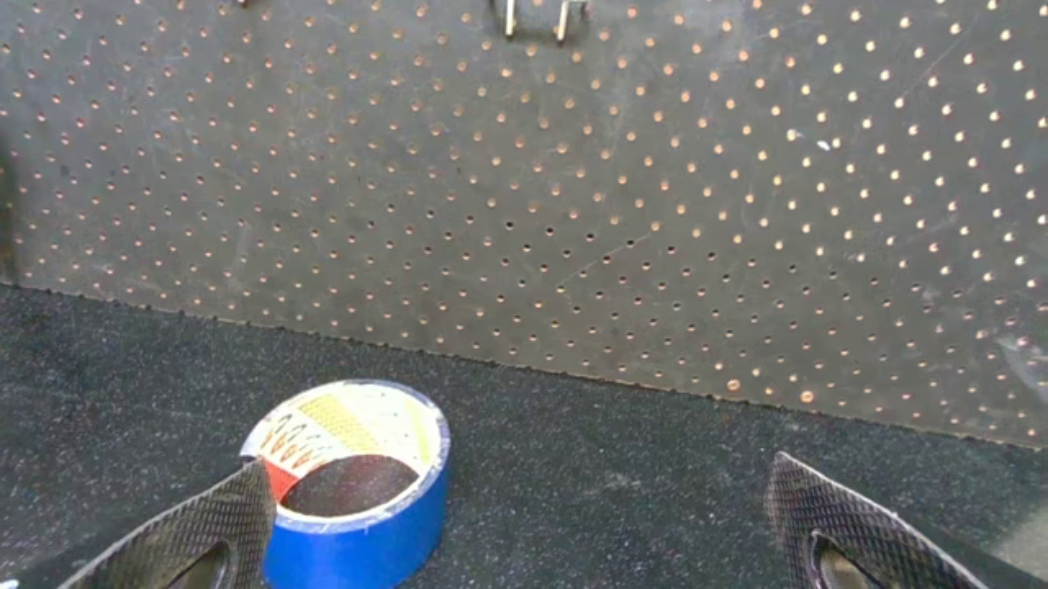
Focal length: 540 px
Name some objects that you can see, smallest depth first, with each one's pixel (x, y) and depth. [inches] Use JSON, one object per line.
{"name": "blue tape roll", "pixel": [382, 548], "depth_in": 8.7}
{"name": "black metal pegboard", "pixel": [831, 206], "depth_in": 12.4}

